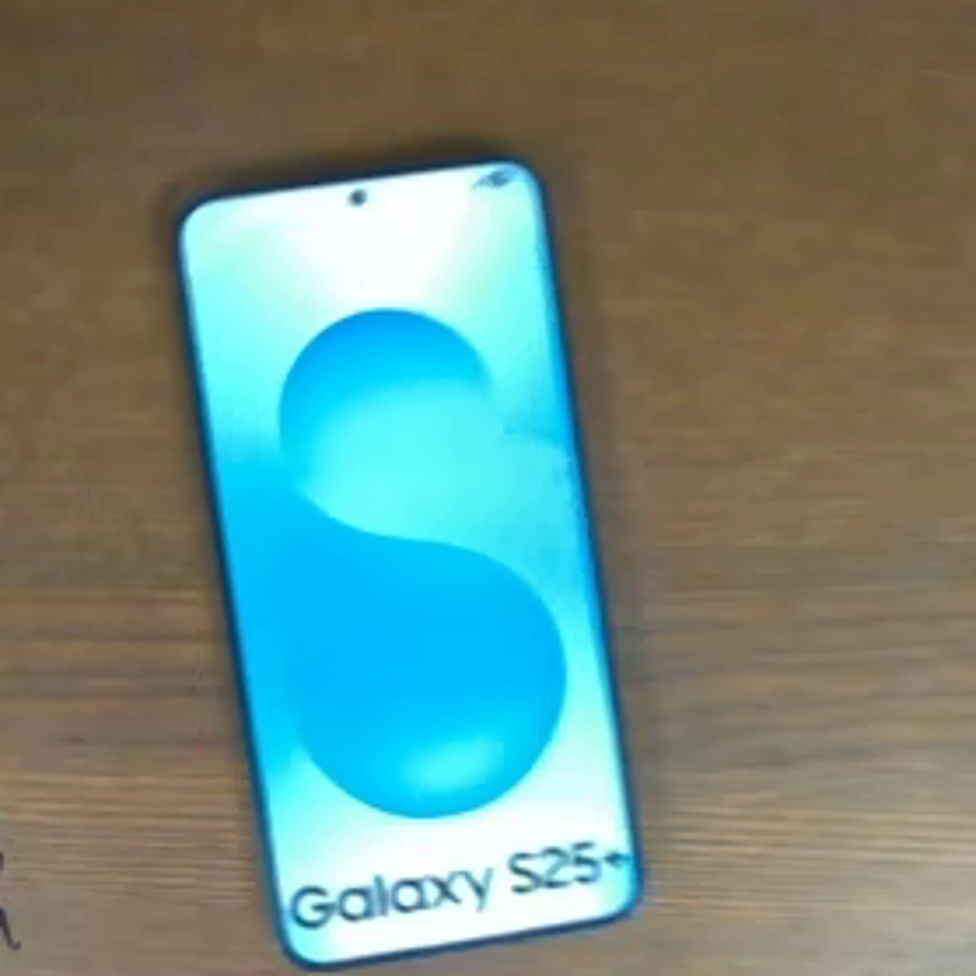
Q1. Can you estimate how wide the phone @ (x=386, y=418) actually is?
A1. about 7.5 centimetres

